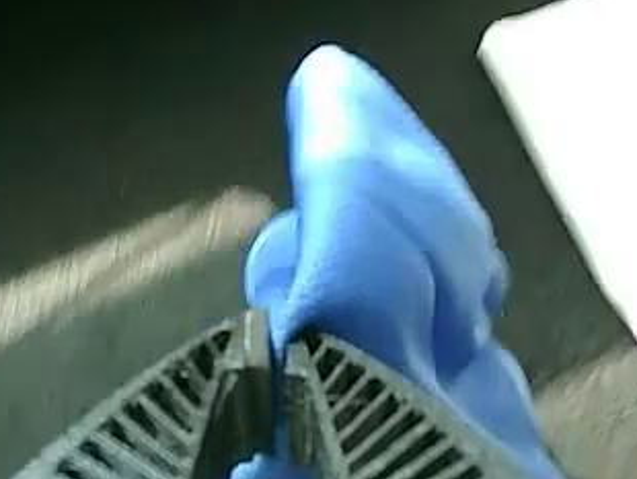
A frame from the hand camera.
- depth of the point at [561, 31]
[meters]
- Around 0.421 meters
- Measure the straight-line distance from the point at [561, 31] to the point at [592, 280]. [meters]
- Around 0.121 meters
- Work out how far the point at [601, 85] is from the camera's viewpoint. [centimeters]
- Around 40.9 centimeters
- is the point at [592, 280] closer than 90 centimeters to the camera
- Yes
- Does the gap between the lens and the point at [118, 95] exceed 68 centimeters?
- No
